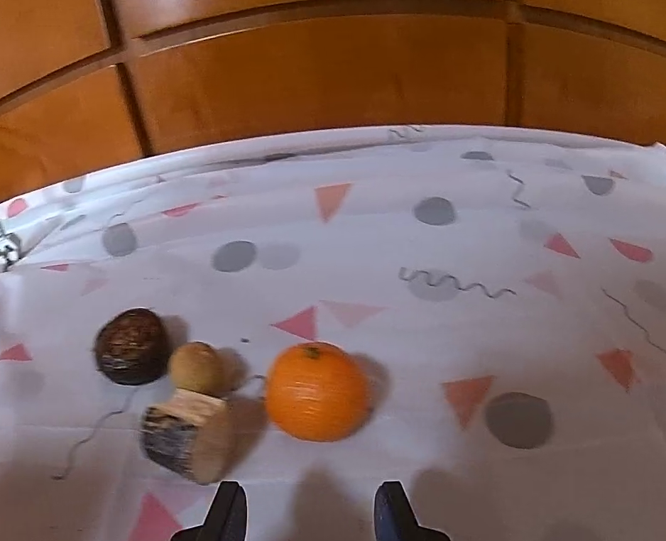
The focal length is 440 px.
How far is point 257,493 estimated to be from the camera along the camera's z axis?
0.465 feet

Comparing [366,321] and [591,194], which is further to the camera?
[591,194]

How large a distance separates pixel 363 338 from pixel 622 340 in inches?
5.49

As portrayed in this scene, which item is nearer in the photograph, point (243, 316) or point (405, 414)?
point (405, 414)

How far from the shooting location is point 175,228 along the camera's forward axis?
0.991 ft

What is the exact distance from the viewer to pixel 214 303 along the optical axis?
0.807 feet

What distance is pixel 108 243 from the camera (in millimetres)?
306

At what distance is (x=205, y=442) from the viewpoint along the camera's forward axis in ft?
0.46

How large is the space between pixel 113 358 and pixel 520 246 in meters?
0.25

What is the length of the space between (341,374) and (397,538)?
0.08 m

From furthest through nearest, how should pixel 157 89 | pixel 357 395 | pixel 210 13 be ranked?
pixel 157 89 → pixel 210 13 → pixel 357 395

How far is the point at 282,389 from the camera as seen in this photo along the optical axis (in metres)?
0.16

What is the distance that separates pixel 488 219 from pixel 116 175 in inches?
13.95

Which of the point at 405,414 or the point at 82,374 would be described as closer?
the point at 405,414

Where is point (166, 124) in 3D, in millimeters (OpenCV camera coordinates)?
(-170, -163, 425)

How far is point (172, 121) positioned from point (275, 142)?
4.48 inches

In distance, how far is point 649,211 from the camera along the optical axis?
11.27 inches

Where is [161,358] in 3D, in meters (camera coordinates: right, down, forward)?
(-0.083, 0.041, 0.198)

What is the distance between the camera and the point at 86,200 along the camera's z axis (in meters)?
0.41

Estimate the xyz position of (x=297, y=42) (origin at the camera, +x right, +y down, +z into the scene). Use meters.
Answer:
(-0.030, -0.225, 0.384)

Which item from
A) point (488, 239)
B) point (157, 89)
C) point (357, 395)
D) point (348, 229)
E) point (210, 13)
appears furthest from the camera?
point (157, 89)

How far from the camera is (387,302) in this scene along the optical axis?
0.23m

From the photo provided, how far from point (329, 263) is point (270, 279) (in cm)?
3.7
